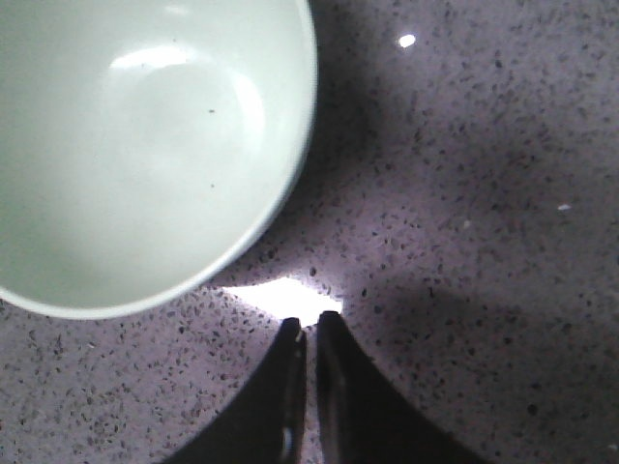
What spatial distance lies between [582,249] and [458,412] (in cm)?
6.8

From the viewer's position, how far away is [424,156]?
0.172 metres

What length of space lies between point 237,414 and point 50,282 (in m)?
0.097

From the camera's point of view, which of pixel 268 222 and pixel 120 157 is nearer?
pixel 268 222

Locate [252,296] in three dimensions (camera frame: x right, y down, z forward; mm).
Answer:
(-20, 29, 180)

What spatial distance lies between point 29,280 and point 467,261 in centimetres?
13.9

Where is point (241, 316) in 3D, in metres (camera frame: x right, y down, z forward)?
(-0.025, 0.036, 0.181)

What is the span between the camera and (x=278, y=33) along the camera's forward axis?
0.503 feet

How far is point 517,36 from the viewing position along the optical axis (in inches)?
6.65

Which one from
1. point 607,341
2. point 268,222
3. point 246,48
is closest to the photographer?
point 268,222

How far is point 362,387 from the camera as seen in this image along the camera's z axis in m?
0.080

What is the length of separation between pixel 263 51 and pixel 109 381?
0.140 m

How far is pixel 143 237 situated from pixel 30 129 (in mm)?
58

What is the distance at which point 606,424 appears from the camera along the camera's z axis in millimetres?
153

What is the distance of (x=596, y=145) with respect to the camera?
0.527 ft

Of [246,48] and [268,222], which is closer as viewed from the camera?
[268,222]

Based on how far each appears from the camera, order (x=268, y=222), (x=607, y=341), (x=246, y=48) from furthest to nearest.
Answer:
1. (x=246, y=48)
2. (x=607, y=341)
3. (x=268, y=222)

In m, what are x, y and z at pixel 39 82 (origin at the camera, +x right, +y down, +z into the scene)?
(-0.099, -0.051, 0.178)

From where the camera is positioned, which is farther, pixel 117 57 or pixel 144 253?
pixel 117 57

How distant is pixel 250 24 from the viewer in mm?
167

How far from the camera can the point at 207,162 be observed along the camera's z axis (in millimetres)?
185

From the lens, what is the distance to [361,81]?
7.04 inches
